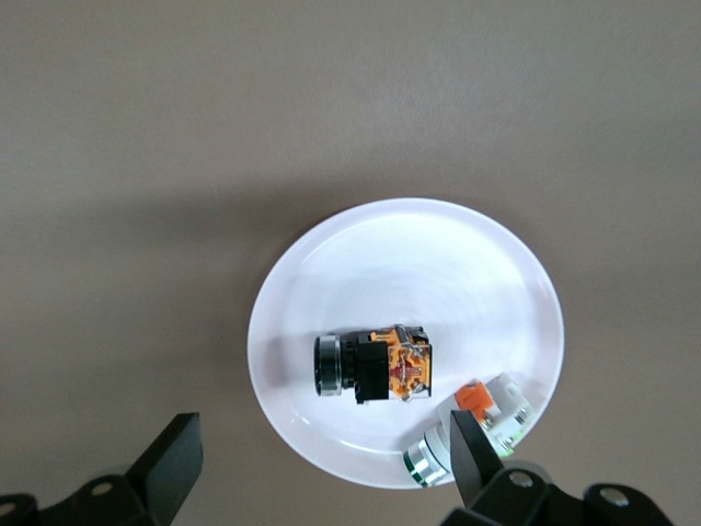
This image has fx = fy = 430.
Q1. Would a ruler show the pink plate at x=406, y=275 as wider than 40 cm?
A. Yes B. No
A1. B. No

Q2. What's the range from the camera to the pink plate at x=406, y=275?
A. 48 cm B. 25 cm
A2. B. 25 cm

